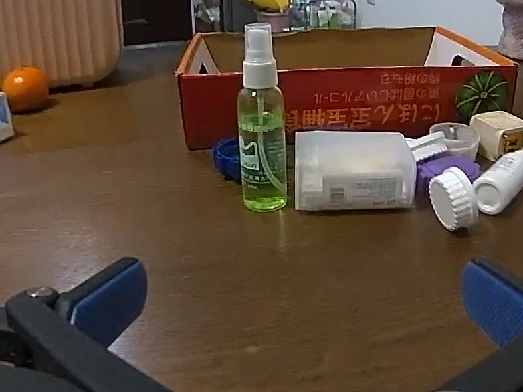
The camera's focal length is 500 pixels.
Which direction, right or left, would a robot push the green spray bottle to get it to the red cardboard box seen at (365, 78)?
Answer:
Right.
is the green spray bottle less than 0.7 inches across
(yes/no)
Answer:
No.
